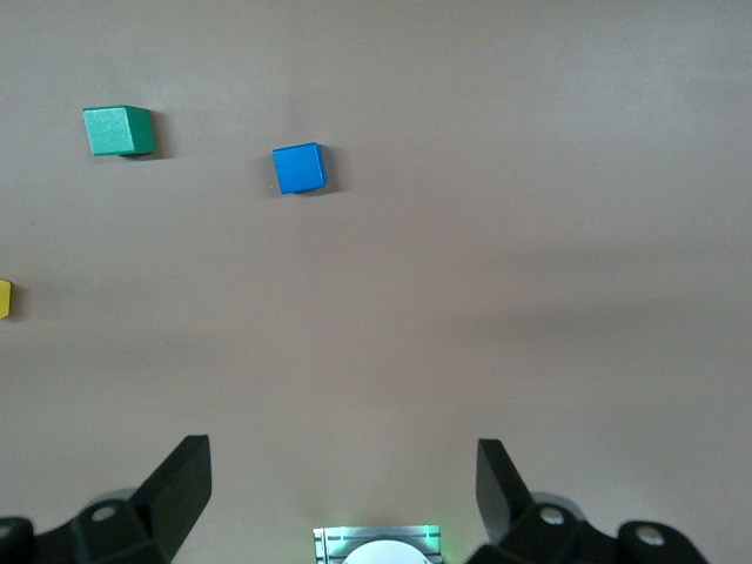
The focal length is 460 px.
narrower than 3 centimeters, the small blue cube at (x=299, y=163)? Return a boolean.
false
Depth reading at the block at (x=119, y=129)? No need to be exact.
roughly 49 centimeters
Straight-line distance, the small blue cube at (x=299, y=163) to the block at (x=119, y=129)? No need to be exact.
roughly 20 centimeters
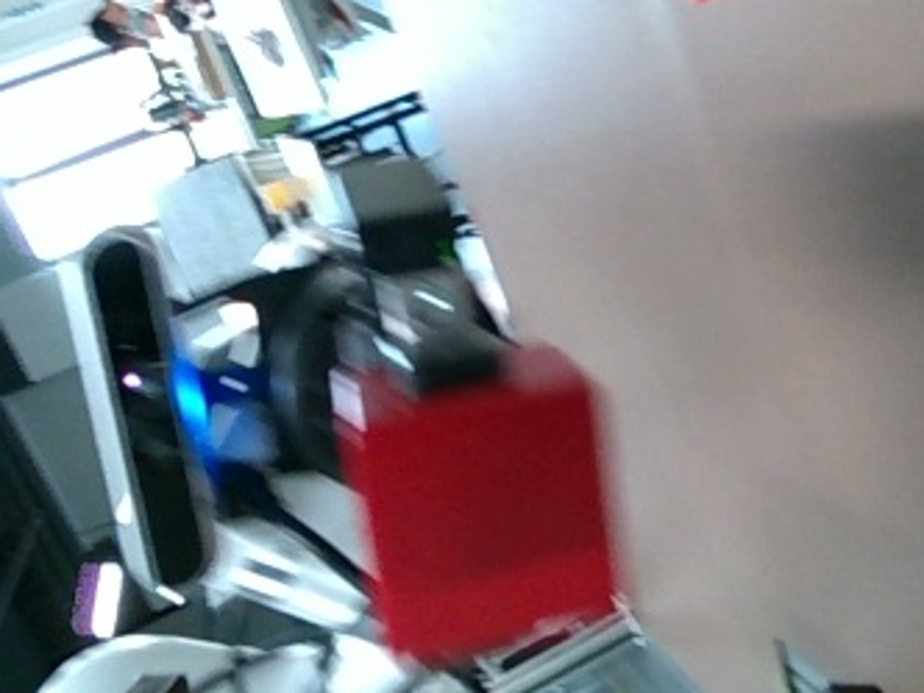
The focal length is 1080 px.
narrower than 2.7 centimeters, the red block at (x=477, y=480)? Return a boolean.
false
Depth reading at the red block at (x=477, y=480)? No need to be exact.
roughly 28 centimeters
